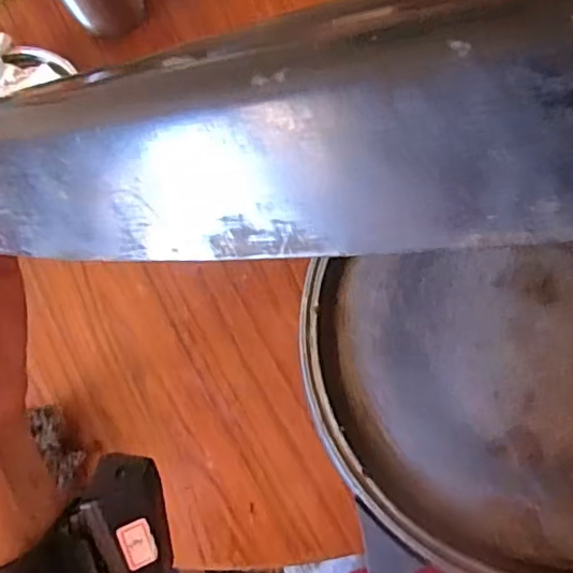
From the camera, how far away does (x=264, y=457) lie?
1.758 feet

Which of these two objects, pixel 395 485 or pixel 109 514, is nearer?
pixel 109 514

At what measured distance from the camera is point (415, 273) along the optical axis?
1.595ft

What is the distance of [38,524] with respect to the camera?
0.956ft

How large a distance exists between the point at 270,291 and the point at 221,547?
21.2 centimetres

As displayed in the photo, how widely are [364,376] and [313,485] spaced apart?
109 millimetres

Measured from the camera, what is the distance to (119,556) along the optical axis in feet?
0.951

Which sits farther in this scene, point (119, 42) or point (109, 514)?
point (119, 42)

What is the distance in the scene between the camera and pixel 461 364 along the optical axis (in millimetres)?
462

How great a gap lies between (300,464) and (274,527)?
5.5 cm

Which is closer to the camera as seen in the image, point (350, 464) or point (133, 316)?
point (350, 464)

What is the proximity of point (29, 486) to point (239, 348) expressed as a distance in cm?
26.5

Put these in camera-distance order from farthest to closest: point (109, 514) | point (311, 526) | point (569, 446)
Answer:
point (311, 526), point (569, 446), point (109, 514)

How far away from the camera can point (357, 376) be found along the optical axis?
0.488m

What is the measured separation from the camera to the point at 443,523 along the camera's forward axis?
43.9 cm

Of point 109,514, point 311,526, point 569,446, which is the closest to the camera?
point 109,514

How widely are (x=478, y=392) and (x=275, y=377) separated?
16.9cm

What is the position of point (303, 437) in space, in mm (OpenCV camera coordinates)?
(14, 125, 535)

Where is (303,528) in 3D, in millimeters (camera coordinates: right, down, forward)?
(13, 197, 530)

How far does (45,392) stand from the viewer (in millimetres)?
538

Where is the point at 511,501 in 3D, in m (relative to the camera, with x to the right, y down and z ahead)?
(0.151, 0.143, 0.434)

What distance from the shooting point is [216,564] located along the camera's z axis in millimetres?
528

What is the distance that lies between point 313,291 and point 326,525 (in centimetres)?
19.4
